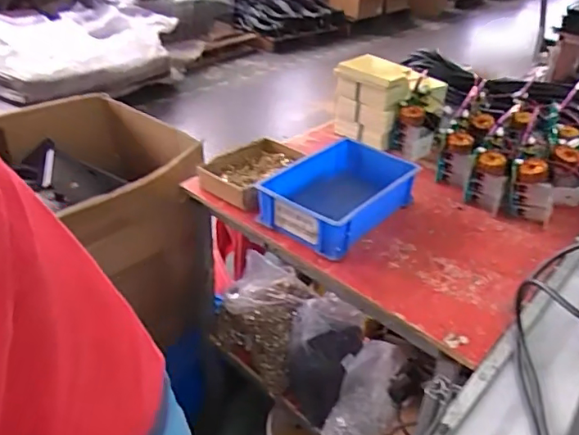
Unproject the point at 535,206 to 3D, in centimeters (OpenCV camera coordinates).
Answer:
(50.3, -2.3, 104.0)

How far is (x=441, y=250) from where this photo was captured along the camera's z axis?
38.95 inches

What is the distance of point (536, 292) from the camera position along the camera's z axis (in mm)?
845

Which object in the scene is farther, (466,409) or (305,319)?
(305,319)

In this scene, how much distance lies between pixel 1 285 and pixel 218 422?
1463mm

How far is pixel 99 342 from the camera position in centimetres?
24.4

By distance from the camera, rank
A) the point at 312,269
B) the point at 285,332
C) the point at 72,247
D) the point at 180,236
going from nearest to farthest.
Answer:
the point at 72,247
the point at 312,269
the point at 285,332
the point at 180,236

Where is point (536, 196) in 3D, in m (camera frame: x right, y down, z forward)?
(0.499, -0.042, 1.027)

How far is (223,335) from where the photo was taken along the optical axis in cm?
139.6

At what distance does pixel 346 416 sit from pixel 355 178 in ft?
1.648

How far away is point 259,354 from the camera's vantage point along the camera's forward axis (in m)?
1.284

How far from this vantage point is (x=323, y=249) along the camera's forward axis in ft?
3.138

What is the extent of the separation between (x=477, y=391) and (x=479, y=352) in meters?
0.085

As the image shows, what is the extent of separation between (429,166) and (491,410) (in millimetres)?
697

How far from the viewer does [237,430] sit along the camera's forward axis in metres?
1.513

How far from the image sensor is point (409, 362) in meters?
1.178

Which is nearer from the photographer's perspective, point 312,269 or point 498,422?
point 498,422

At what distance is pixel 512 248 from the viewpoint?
0.973 m

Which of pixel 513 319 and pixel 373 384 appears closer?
pixel 513 319

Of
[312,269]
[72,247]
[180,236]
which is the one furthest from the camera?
[180,236]

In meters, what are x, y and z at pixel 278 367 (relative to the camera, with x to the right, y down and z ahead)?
(-0.021, 0.343, 1.232)

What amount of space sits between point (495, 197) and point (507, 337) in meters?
0.378

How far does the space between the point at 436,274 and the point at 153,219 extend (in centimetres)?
71.0
